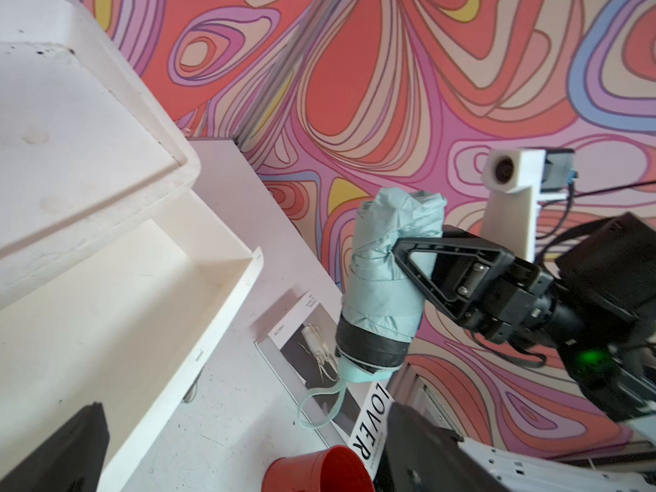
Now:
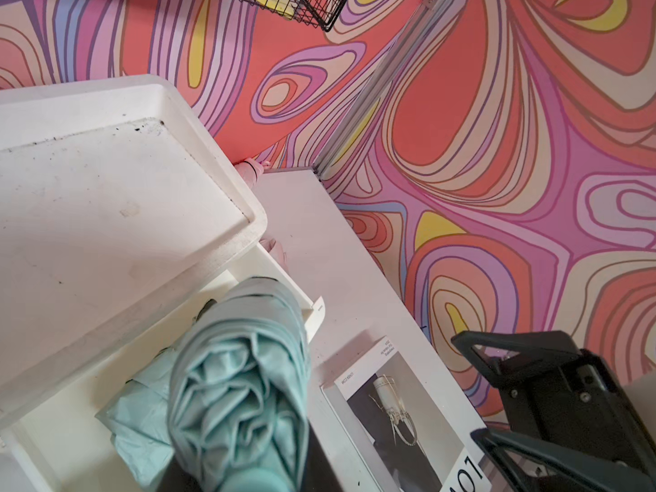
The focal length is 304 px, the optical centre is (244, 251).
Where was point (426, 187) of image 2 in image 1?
[336, 156]
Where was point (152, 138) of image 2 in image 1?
[60, 65]
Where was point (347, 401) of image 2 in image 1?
[280, 350]
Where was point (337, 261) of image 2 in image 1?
[261, 227]
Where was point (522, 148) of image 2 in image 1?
[409, 119]
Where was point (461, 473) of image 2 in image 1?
[374, 397]
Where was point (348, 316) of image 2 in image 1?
[274, 277]
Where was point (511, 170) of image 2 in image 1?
[402, 138]
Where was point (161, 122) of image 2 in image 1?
[71, 51]
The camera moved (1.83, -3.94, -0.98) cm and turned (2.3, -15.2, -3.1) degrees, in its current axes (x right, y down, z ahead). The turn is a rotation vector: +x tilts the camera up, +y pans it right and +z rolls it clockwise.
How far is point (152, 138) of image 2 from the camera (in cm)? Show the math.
In image 1: (60, 65)
Lens distortion: small, but non-square pixels can throw off triangulation
Depth ~ 32.2 cm
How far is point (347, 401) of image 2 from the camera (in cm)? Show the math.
In image 1: (280, 350)
Lens distortion: small, but non-square pixels can throw off triangulation
Depth ~ 47.3 cm
